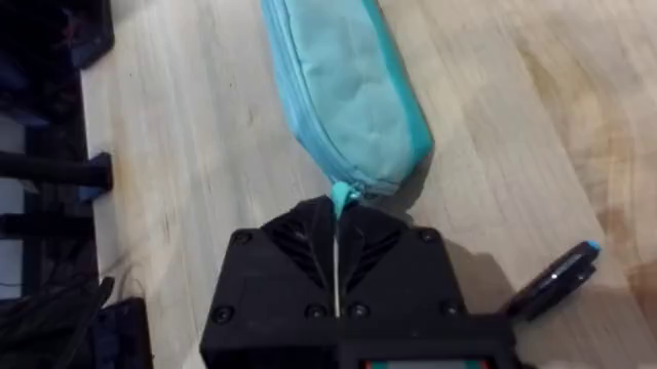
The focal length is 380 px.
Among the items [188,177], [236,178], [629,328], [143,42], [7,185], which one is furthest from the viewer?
[7,185]

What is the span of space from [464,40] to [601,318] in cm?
18.9

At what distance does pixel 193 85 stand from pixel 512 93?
29.4cm

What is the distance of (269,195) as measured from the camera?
0.32 m

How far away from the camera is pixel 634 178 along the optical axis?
8.09 inches

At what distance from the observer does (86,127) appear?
44.4 centimetres

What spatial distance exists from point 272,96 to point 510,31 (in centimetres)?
19.1

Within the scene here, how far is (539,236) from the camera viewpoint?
0.22m

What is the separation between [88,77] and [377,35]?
399mm

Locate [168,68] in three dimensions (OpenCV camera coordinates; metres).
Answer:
(-0.175, -0.119, 0.401)

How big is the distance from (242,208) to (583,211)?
0.25 meters

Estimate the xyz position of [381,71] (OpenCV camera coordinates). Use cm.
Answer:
(3.1, -7.0, 24.2)

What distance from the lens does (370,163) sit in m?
0.22

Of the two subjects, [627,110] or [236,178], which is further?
[236,178]

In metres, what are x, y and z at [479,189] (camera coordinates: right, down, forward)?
(0.094, 0.006, 0.241)

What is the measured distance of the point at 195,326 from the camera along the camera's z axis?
336mm

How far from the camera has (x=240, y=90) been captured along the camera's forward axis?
13.72 inches

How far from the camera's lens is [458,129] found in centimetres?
25.3

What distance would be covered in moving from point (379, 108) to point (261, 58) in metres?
0.16

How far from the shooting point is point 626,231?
0.669 feet

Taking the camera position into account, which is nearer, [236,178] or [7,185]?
[236,178]

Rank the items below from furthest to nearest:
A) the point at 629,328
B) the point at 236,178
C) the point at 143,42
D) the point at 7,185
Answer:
the point at 7,185, the point at 143,42, the point at 236,178, the point at 629,328

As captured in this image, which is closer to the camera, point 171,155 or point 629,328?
point 629,328
